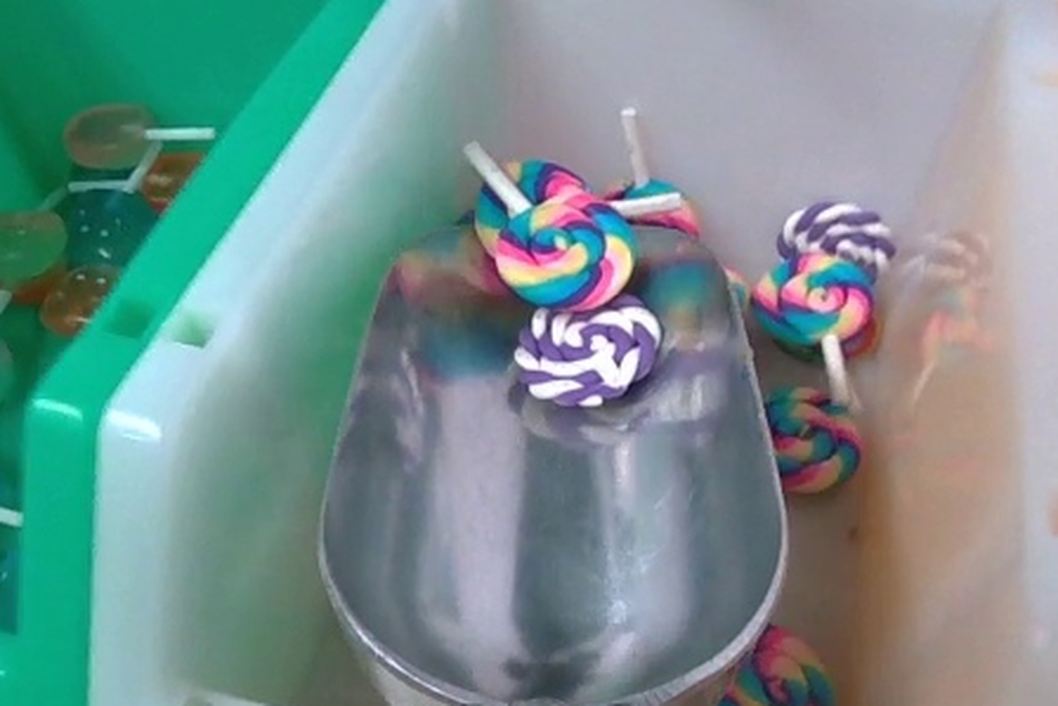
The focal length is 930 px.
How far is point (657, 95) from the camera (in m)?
0.202
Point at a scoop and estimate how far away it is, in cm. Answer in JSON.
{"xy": [560, 572], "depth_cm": 12.3}
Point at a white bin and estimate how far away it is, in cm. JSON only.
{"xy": [797, 76], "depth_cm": 19.4}
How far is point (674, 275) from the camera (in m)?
0.163
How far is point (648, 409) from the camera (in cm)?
15.0
